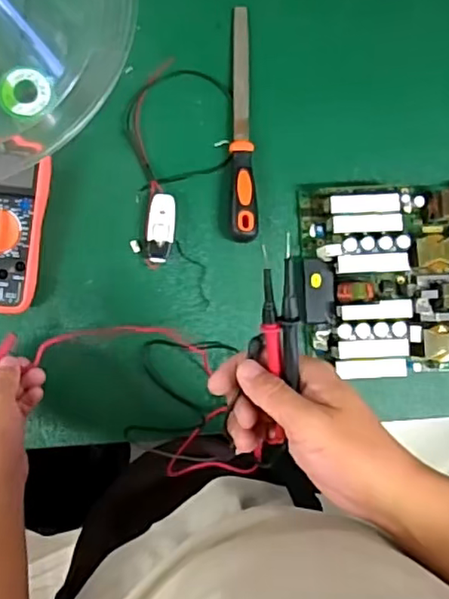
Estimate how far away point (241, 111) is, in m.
0.617
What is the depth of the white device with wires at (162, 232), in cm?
62.6
